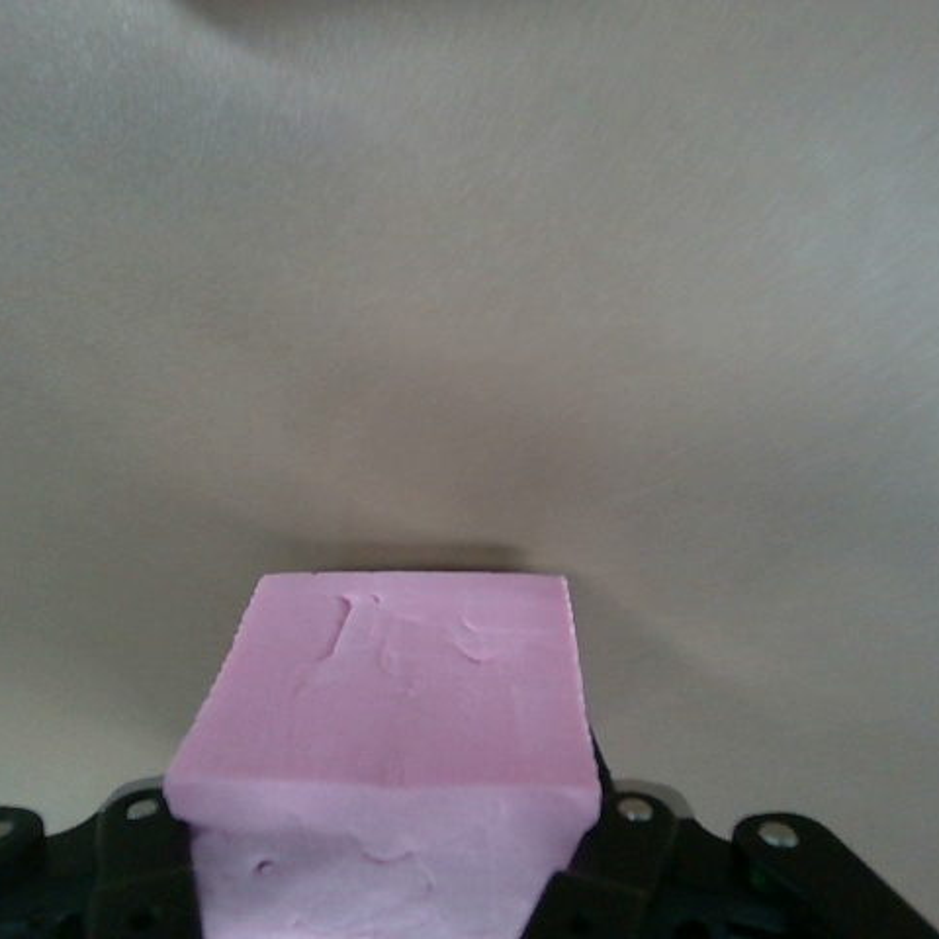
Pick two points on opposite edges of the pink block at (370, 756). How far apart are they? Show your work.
Physical span ≈ 6.1 cm
Edges: (177, 756), (591, 756)
Apparent span = 591 - 177 = 414 px
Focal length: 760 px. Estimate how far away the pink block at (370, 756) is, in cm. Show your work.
Depth = focal length × physical span / apparent span = 760 × 6.1 / 414 = 11.2 cm
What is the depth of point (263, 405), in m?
0.162
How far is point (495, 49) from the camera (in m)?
0.138
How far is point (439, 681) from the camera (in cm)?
12.4
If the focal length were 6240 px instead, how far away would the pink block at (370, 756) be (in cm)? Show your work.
Depth = focal length × physical span / apparent span = 6240 × 6.1 / 414 = 91.9 cm
